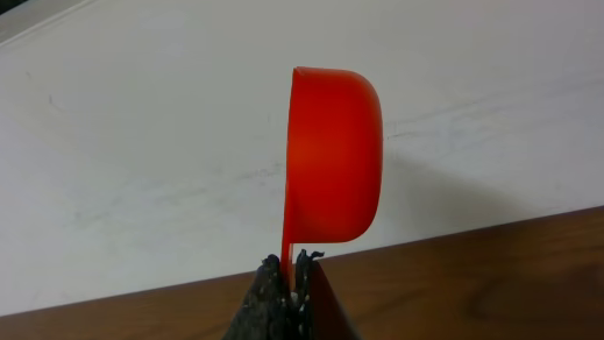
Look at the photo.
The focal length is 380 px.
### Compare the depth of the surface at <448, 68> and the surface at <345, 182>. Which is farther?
surface at <448, 68>

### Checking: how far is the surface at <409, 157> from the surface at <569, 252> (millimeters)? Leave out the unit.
172

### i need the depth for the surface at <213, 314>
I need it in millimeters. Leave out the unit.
460

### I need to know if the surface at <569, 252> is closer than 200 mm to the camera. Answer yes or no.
no

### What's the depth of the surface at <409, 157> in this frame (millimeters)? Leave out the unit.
381

